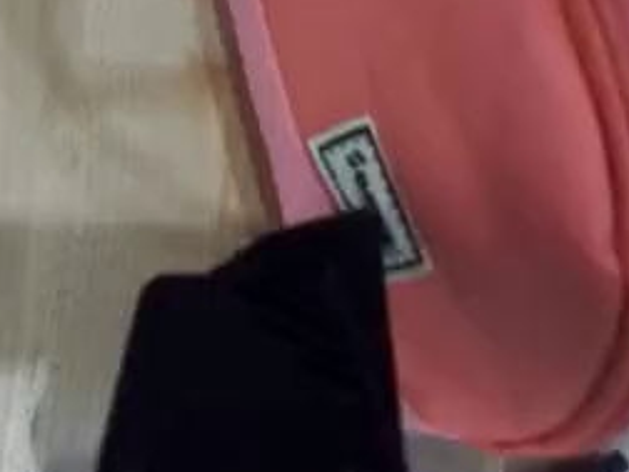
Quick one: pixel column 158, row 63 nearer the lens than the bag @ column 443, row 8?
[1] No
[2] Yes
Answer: 1
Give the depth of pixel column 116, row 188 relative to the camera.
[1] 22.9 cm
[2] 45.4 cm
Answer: 1
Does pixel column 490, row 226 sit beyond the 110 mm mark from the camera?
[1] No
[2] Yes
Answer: 2
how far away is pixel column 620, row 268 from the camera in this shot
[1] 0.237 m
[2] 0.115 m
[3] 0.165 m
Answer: 3
